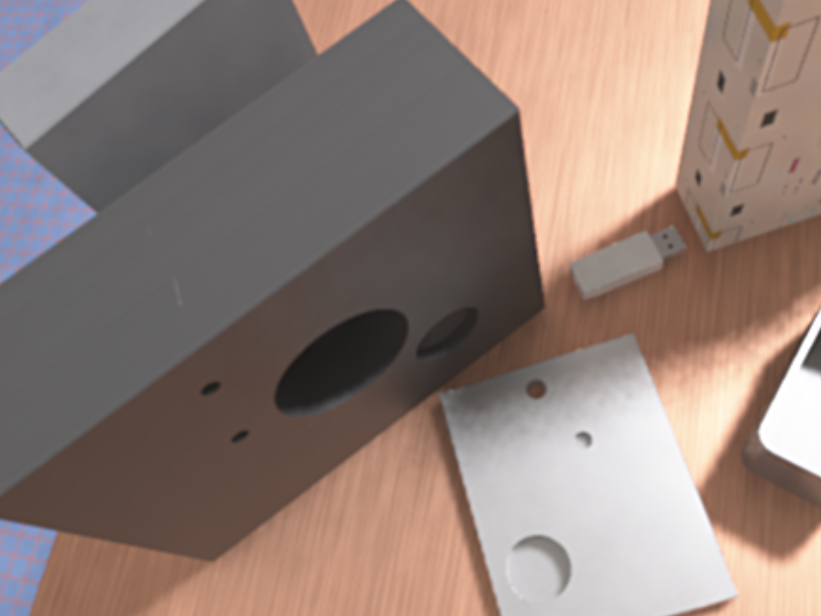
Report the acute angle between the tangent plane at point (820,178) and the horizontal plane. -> approximately 90°
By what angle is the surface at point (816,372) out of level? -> approximately 0°
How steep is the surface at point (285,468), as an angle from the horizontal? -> approximately 90°
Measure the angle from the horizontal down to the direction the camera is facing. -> approximately 63°
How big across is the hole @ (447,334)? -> approximately 0.03 meters
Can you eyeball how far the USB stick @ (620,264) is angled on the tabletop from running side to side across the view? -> approximately 20°
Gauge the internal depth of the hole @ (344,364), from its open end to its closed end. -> approximately 0.03 meters
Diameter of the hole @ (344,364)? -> approximately 0.05 meters
